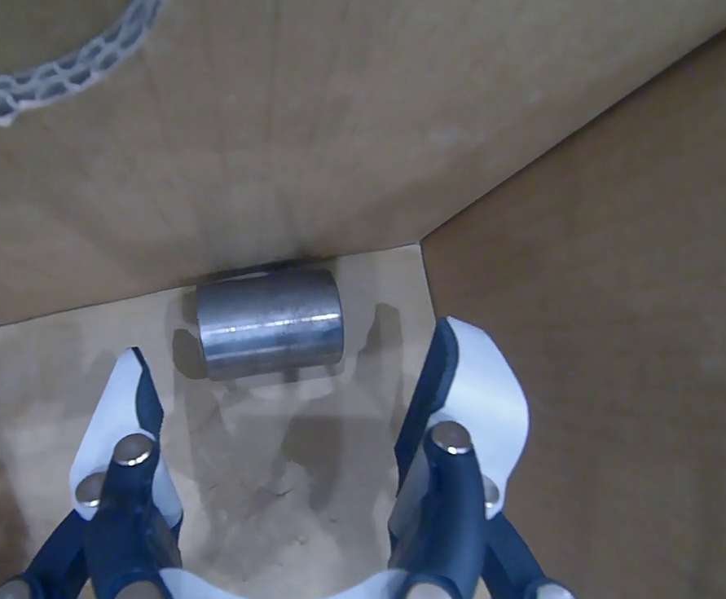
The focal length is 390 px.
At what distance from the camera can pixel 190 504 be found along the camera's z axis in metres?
0.152

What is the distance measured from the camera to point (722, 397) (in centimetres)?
7.8

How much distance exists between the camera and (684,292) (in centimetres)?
8.4

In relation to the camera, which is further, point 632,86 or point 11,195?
point 632,86

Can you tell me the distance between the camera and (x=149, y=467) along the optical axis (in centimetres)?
7.3

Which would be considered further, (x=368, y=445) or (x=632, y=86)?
(x=368, y=445)

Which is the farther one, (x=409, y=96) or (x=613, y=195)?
(x=613, y=195)

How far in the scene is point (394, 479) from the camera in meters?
0.176

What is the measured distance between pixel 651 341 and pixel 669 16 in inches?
2.44

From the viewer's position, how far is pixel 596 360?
108 millimetres

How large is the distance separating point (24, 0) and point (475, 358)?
0.329 ft

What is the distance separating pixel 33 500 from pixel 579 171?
22.3 centimetres

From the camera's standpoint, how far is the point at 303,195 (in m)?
0.101

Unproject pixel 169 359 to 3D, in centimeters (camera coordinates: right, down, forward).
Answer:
(-8.3, 2.8, 15.7)

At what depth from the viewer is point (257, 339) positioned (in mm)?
136

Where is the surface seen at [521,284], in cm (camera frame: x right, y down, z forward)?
(4.9, -0.3, 13.1)

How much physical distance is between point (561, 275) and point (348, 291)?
0.292 ft
